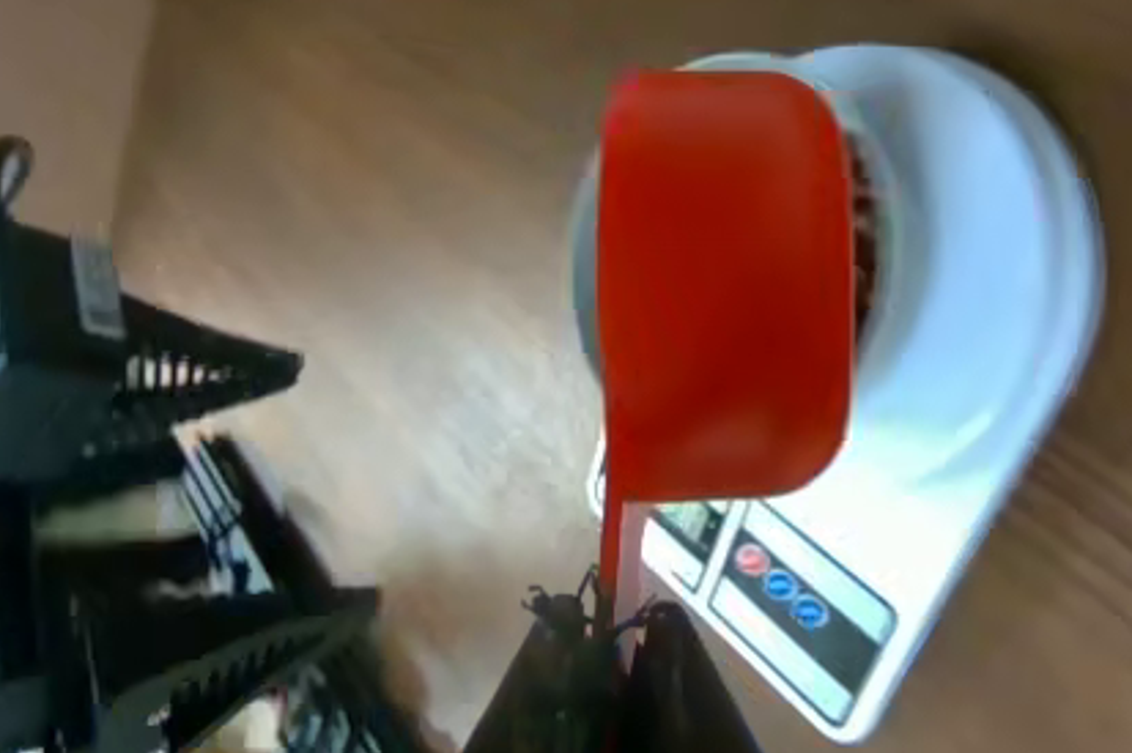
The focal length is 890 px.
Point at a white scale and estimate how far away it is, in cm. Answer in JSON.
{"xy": [812, 570], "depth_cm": 30.8}
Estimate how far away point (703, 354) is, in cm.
9.0
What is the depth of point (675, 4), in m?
0.389
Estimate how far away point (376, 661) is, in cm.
54.1
